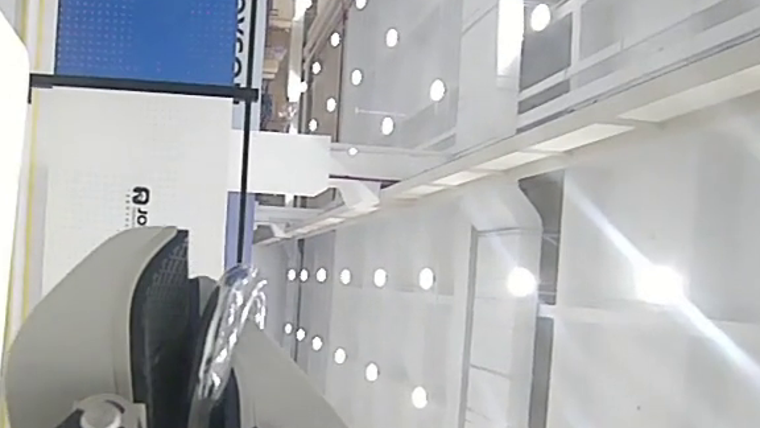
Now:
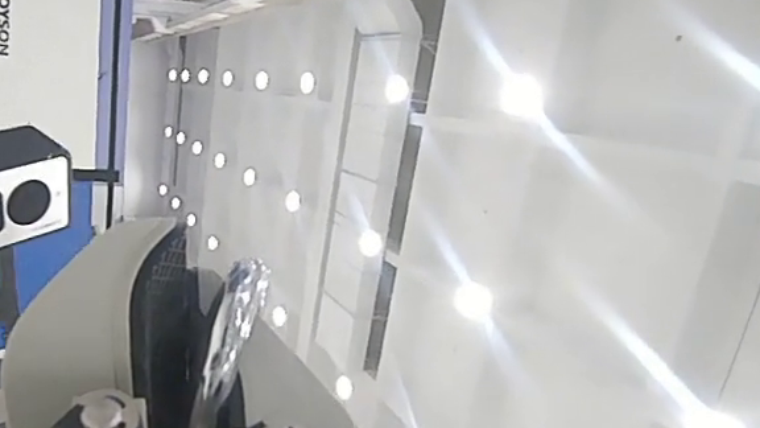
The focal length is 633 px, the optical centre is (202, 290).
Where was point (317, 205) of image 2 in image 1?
[446, 401]
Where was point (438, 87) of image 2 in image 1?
[566, 279]
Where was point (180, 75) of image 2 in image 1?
[298, 275]
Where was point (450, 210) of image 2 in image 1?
[597, 406]
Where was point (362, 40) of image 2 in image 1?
[479, 236]
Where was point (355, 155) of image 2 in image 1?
[484, 349]
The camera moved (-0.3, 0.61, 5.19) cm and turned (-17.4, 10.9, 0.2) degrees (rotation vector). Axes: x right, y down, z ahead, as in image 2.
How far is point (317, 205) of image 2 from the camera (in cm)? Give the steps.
Same point in image 1: (446, 401)
Lens distortion: small
Corrected for the turn = (446, 401) rotated by (17.4, -10.9, -0.2) degrees = (314, 205)
Disparity in x = 314 − 317 = -3 px, too small to triangulate
Depth by eye ≈ 709.3 cm
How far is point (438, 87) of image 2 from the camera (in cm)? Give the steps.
Same point in image 1: (566, 279)
Lens distortion: small
Corrected for the turn = (566, 279) rotated by (17.4, -10.9, -0.2) degrees = (433, 88)
Disparity in x = 433 − 438 = -5 px, too small to triangulate
Depth by eye ≈ 576.6 cm
